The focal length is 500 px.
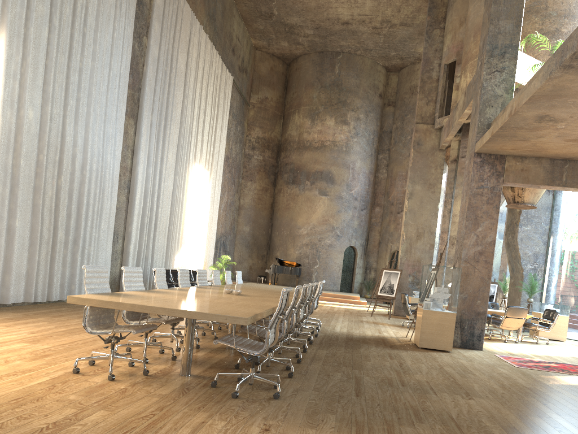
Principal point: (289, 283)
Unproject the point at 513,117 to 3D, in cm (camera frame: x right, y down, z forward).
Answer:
(341, -253, 754)

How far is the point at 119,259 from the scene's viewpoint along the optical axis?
12597 mm

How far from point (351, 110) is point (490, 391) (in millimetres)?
19976

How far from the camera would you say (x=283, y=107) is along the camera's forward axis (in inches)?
1002

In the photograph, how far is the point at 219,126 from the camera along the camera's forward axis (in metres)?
19.2

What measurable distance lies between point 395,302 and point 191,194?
7846 millimetres

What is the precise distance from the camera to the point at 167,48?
44.9 feet

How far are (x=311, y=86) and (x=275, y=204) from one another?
587cm

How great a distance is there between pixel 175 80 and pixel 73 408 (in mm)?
12878

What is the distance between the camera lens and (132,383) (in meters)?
4.55

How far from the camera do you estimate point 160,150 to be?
45.4ft

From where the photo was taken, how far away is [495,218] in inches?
382

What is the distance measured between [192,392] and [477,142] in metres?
7.75

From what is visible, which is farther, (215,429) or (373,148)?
(373,148)

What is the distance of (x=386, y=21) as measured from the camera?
20115 mm

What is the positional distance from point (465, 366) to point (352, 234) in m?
16.8

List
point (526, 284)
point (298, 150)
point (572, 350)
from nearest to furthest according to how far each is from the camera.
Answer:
1. point (572, 350)
2. point (526, 284)
3. point (298, 150)

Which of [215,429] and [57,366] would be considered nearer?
[215,429]

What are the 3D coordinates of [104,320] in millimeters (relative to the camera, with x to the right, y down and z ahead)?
(-1840, 358, 4937)

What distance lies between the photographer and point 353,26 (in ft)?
68.2

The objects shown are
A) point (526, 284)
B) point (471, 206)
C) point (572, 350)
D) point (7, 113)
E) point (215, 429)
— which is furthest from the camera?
point (526, 284)

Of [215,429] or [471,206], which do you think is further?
[471,206]

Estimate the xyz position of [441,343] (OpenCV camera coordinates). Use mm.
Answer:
(2768, 1071, 8992)
